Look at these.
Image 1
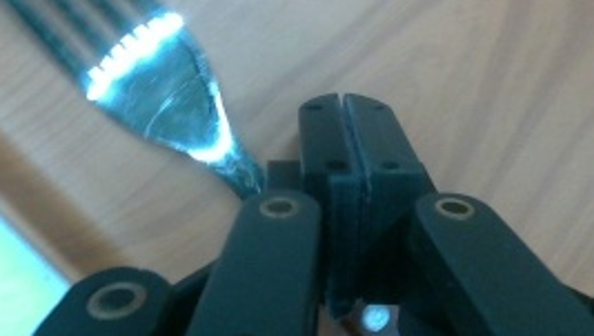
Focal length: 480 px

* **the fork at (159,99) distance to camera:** 10.3 cm
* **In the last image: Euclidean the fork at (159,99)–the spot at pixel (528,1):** 8.9 cm
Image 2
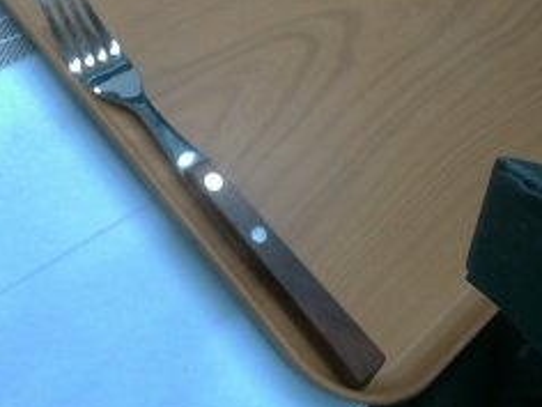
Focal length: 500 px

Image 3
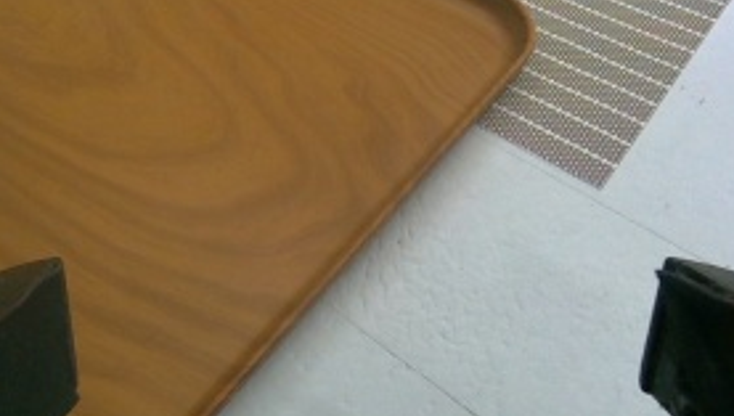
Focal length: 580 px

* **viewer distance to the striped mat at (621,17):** 27.1 cm
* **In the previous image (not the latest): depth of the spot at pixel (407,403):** 18.1 cm
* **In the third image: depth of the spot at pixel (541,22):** 26.6 cm
